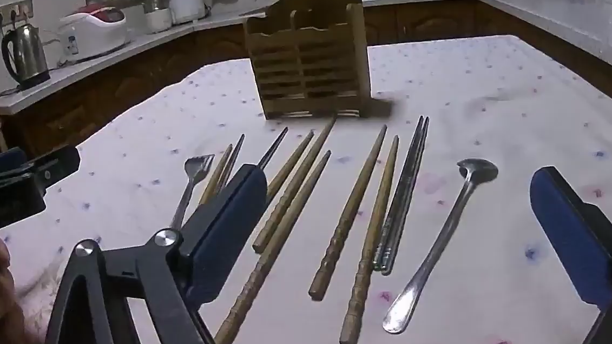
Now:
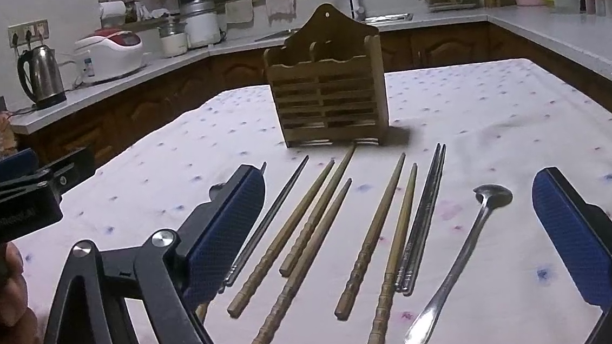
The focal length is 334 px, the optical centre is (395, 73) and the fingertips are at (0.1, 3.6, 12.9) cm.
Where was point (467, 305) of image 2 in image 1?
[449, 285]
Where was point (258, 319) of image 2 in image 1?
[229, 298]
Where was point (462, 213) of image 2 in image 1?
[446, 187]
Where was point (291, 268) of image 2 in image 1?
[265, 243]
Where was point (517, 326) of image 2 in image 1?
[504, 309]
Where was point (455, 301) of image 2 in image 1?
[437, 280]
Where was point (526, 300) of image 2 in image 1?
[513, 281]
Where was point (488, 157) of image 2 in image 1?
[473, 130]
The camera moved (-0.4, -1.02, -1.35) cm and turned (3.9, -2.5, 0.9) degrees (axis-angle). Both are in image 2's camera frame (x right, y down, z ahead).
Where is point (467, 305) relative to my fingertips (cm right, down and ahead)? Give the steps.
In image 1: (449, 285)
Lens distortion: too large to triangulate
Depth ≈ 16.7 cm
Right of the camera ≈ 4.5 cm
Down from the camera ≈ 14.4 cm
Offset = (right, down, depth) - fingertips = (4.5, 14.4, 16.7) - (0.1, 3.6, 12.9) = (4.4, 10.8, 3.8) cm
Would the fingertips close on that exact spot? no
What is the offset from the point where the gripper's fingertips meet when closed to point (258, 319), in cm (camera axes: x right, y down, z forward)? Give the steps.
In image 1: (229, 298)
Lens distortion: too large to triangulate
Depth ≈ 16.1 cm
Right of the camera ≈ -9.0 cm
Down from the camera ≈ 16.2 cm
Offset = (right, down, depth) - fingertips = (-9.0, 16.2, 16.1) - (0.1, 3.6, 12.9) = (-9.1, 12.6, 3.2) cm
Would the fingertips close on that exact spot? no
